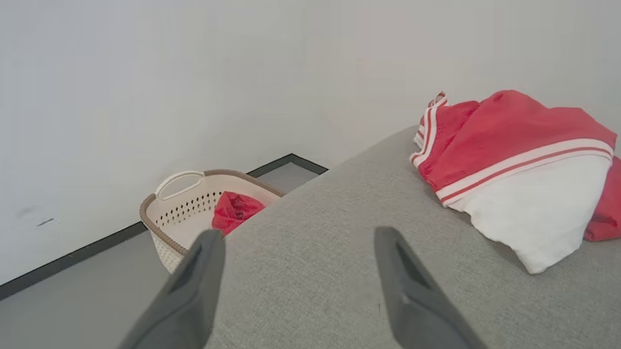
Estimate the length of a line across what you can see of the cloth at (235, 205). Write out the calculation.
Physical span ≈ 10.1 cm
Edge pixels: (211, 223), (249, 196)
Span in the image = √((249 − 211)² + (223 − 196)²) = 47 px
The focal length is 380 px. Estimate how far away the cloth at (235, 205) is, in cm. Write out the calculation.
Depth = focal length × physical span / span in the image = 380 × 10.1 / 47 = 81.7 cm
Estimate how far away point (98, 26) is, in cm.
67.8
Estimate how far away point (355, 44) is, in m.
0.90
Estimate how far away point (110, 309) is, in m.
0.74
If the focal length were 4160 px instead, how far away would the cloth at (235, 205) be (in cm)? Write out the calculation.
Depth = focal length × physical span / span in the image = 4160 × 10.1 / 47 = 894.0 cm
